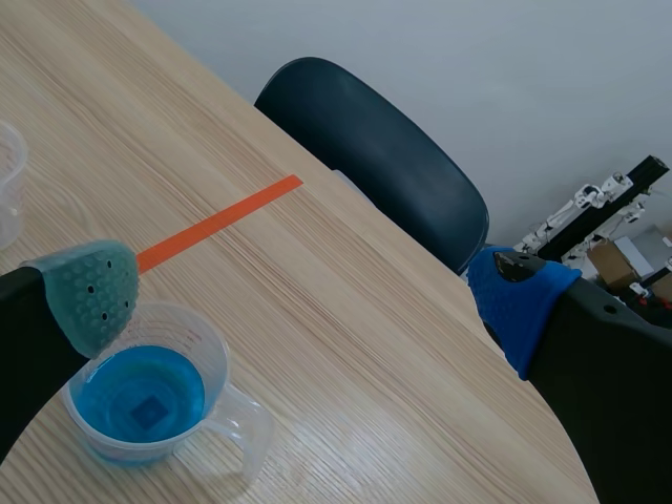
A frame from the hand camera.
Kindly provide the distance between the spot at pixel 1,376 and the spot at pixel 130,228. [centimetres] My estimate is 36.4 cm.
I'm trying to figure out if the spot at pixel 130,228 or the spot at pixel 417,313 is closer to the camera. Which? The spot at pixel 130,228 is nearer the lens.
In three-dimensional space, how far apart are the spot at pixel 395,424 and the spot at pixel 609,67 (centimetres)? Around 140.1 cm.
